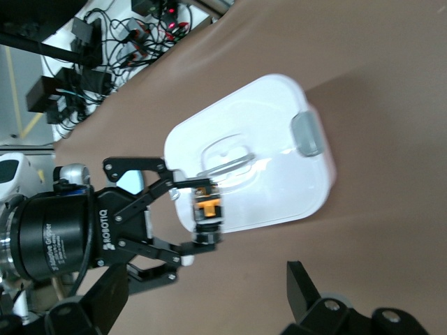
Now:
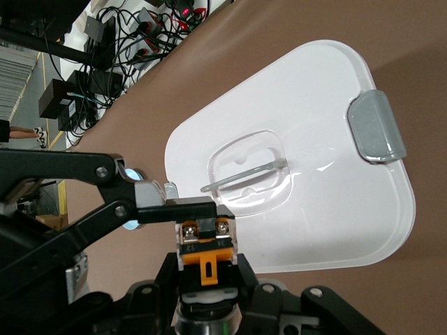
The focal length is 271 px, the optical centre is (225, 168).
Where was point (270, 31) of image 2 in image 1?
[242, 50]
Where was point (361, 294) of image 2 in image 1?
[309, 244]
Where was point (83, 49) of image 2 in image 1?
[70, 48]
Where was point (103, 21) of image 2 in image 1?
[89, 22]
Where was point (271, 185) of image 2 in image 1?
[245, 171]
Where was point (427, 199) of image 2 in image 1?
[348, 176]
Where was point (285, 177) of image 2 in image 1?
[253, 165]
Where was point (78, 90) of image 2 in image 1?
[68, 87]
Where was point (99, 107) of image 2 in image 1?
[89, 102]
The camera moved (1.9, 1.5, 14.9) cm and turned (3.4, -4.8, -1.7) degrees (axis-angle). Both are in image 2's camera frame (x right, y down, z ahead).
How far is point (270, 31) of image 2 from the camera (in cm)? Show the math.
Match in image 1: (242, 50)
Lens distortion: small
Without the rotation = (242, 50) rotated by (-3.4, 4.8, 1.7) degrees = (268, 69)
Parallax in y = 69 − 31 = 38 px
Pixels from centre = 69 − 168 = -99 px
Depth = (focal length × move down − pixels from centre × move ahead) ÷ parallax = (271 × 1.5 − (-99) × 14.9) ÷ 38 = (406.5 − (-1475.1)) ÷ 38 = 1881.6 ÷ 38 = 49.5 cm
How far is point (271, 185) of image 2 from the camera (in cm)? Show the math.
Match in image 1: (245, 171)
Lens distortion: small
Without the rotation = (245, 171) rotated by (-3.4, 4.8, 1.7) degrees = (268, 188)
Parallax in x = 268 − 271 = -3 px, too small to triangulate
Depth ≈ 31.4 cm
